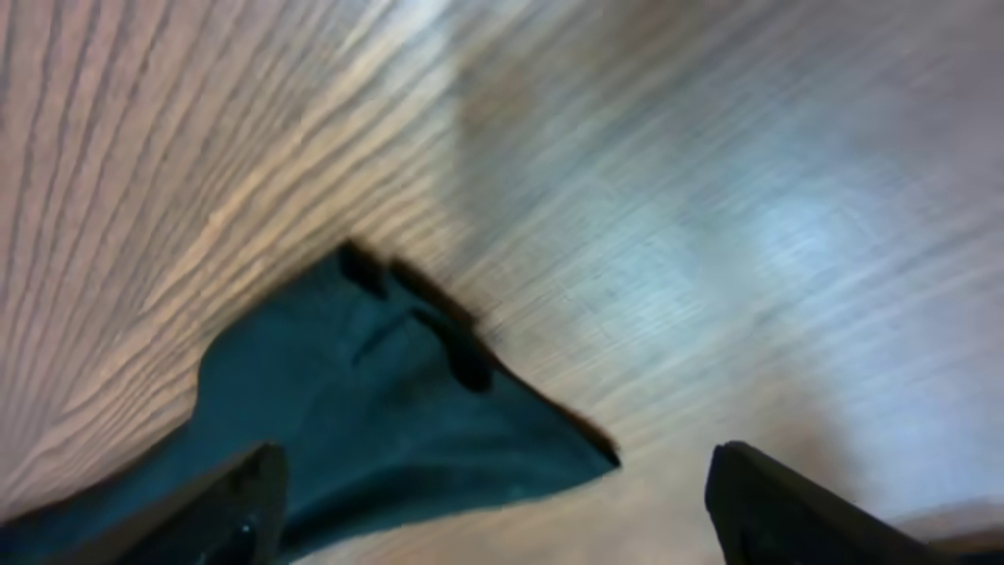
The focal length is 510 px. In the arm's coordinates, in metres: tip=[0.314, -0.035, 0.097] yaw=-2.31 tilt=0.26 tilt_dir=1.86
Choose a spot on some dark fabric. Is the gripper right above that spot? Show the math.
Dark fabric: at (350, 374)
Spot straight below the gripper: (540, 203)
Offset right in the picture ≈ -0.081 m
Offset up in the picture ≈ -0.089 m
Picture right, in the arm's axes = (cos(yaw), sin(yaw)) = (cos(-2.31), sin(-2.31)) = (-0.674, -0.739)
Picture up, in the arm's axes = (-sin(yaw), cos(yaw)) = (0.739, -0.674)
Move = offset right × picture right + offset up × picture up = -0.081 × (-0.674, -0.739) + (-0.089) × (0.739, -0.674) = (-0.011, 0.120) m
Target = tip + move = (0.314, -0.035) + (-0.011, 0.120) = (0.303, 0.085) m
Length of the move = √((-0.011)² + 0.120²) = 0.121 m
Lined up (within 0.02 m)? 0.121 ≥ 0.02, so no
